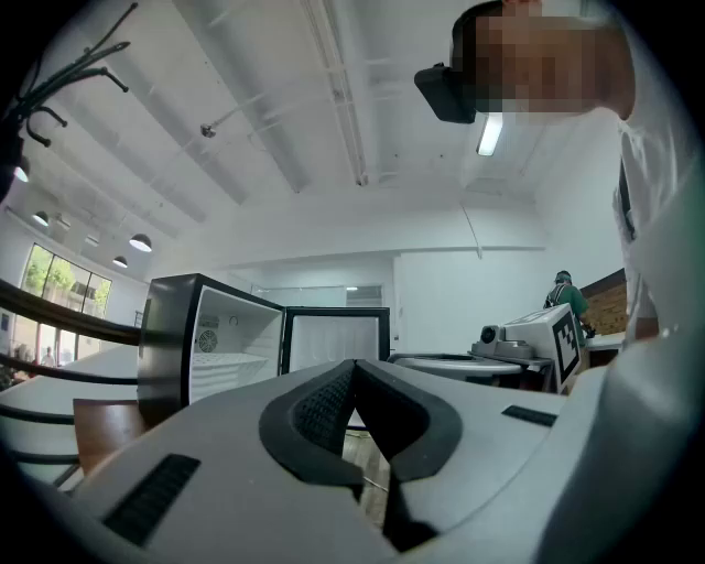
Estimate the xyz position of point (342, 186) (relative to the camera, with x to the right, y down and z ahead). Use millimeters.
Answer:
(-198, -1830, 2980)

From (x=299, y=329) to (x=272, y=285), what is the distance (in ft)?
11.433

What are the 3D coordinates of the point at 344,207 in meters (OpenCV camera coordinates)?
(-0.141, -1.292, 2.794)

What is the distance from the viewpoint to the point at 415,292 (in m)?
2.239

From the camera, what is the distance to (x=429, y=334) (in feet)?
6.757

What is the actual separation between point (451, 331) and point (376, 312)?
1.885 m

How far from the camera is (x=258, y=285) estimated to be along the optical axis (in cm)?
394.5

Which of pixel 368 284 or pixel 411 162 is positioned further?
pixel 368 284

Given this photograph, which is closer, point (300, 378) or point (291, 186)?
point (300, 378)

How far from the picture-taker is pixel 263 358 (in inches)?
26.89

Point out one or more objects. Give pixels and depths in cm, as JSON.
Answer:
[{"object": "small fridge", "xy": [210, 343], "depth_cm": 57.4}]

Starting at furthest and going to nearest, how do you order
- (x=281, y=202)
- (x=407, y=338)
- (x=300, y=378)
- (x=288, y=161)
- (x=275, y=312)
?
(x=281, y=202), (x=288, y=161), (x=407, y=338), (x=275, y=312), (x=300, y=378)

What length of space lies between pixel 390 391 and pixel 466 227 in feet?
9.737

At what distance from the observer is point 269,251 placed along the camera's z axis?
2865 millimetres

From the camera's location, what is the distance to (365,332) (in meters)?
0.665

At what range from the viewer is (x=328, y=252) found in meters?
2.583

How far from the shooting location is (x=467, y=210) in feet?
7.706

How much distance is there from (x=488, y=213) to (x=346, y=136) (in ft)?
8.519
